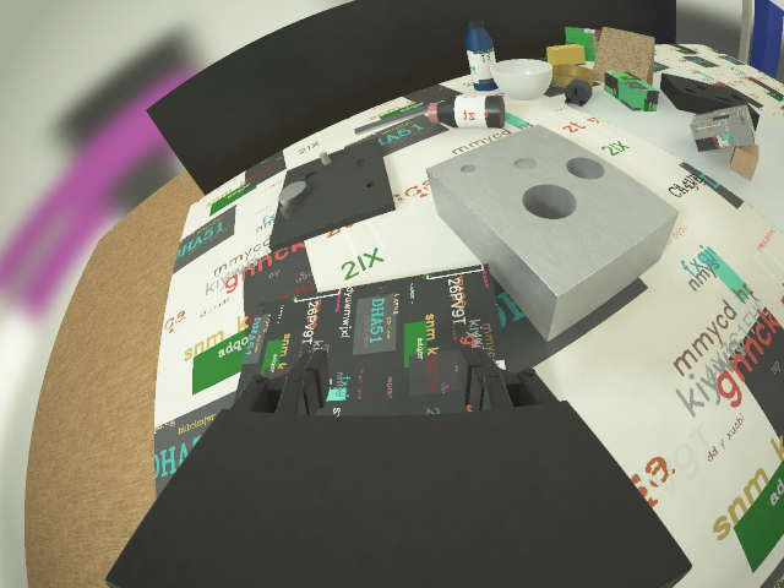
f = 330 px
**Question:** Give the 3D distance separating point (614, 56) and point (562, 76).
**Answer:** 14.2 centimetres.

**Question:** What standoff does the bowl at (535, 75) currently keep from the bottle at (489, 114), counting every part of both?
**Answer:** 6.4 centimetres.

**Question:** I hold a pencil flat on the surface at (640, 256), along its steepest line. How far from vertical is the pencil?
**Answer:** 0 degrees.

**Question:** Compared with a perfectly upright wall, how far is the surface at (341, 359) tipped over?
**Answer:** 90 degrees.

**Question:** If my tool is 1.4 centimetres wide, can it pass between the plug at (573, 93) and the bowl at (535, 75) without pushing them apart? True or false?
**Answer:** True.

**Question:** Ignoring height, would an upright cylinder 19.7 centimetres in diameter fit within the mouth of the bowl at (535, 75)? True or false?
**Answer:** False.

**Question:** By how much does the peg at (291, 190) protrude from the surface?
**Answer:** 1.2 centimetres.

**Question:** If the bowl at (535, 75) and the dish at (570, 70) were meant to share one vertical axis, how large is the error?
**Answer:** 11.9 centimetres.

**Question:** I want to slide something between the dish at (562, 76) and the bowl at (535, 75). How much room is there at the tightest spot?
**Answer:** 2.8 centimetres.

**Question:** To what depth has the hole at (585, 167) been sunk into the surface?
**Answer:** 1.7 centimetres.

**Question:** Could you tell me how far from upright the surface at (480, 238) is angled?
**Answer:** 0 degrees.

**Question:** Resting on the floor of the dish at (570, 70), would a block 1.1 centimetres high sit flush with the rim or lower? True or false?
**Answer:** True.

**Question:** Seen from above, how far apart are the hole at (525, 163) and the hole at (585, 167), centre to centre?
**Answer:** 5.0 centimetres.

